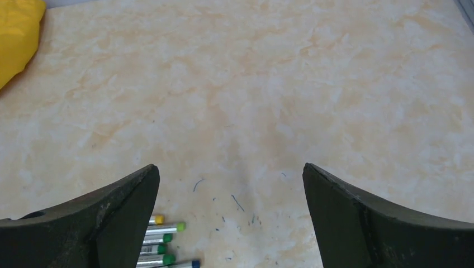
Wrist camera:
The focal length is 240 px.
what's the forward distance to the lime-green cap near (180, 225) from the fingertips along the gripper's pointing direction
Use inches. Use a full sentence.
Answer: The forward distance from the fingertips along the approach axis to the lime-green cap near (180, 225) is 0.9in.
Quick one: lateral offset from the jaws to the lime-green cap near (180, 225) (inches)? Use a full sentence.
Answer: Seen from the wrist camera, the lime-green cap near (180, 225) is offset from the fingertips by 2.5in to the left.
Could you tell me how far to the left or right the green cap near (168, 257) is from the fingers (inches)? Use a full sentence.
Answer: The lateral move that lines the hand up with the green cap near (168, 257) is 2.8in to the left.
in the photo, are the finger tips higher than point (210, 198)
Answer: Yes.
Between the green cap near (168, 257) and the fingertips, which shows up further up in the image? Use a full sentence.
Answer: In the image, the fingertips appear further up.
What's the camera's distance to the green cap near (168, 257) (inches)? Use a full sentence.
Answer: The distance between the lens and the green cap near (168, 257) is 10.4in.
